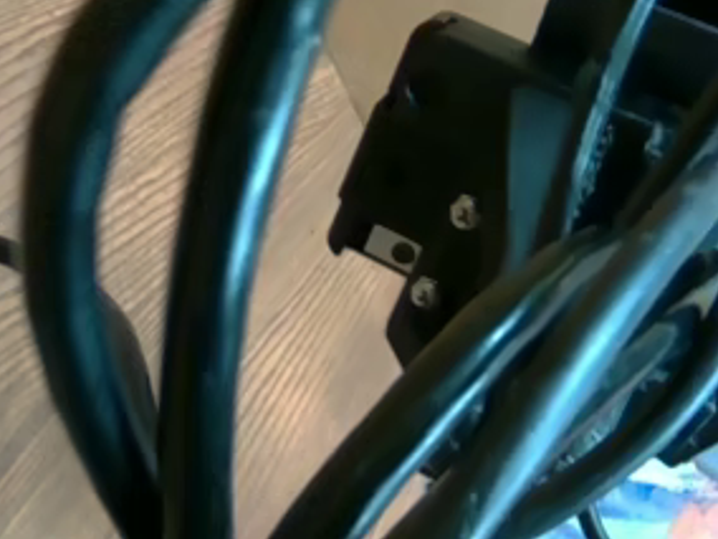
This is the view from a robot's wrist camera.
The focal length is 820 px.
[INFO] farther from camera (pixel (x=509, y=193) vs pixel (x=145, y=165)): pixel (x=145, y=165)
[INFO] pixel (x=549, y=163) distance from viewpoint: 160 mm
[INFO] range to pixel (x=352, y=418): 761 mm
